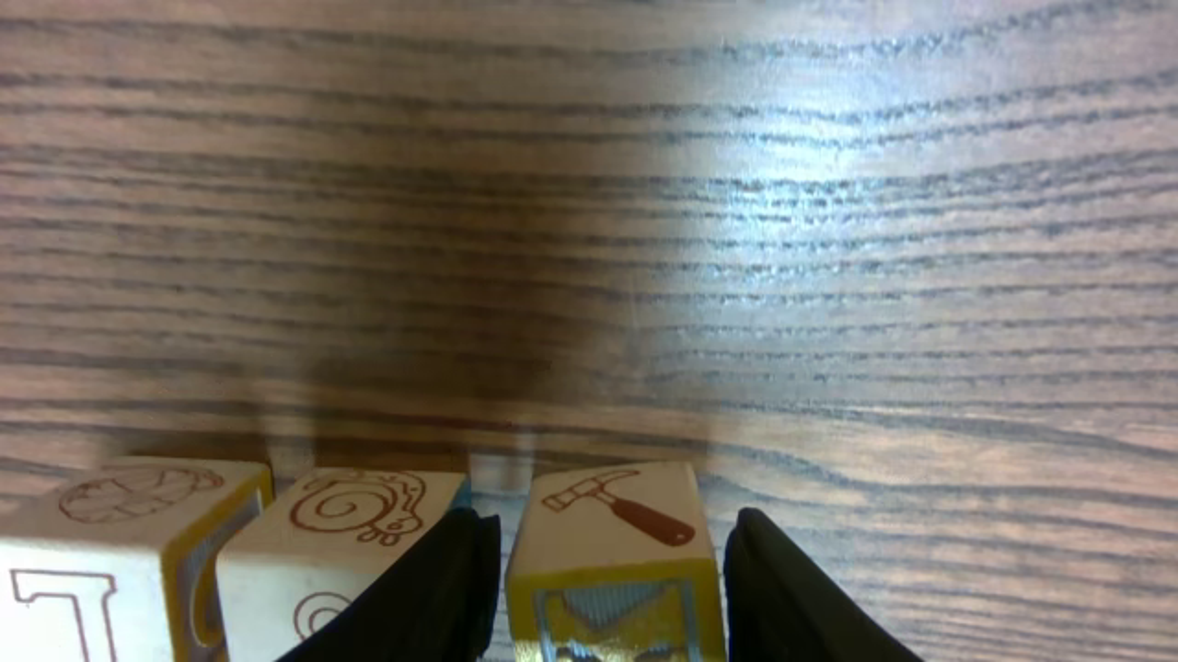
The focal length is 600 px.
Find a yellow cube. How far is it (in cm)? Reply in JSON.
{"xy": [612, 569], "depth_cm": 8.2}
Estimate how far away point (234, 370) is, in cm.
11.2
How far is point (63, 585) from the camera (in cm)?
8.8
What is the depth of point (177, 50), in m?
0.099
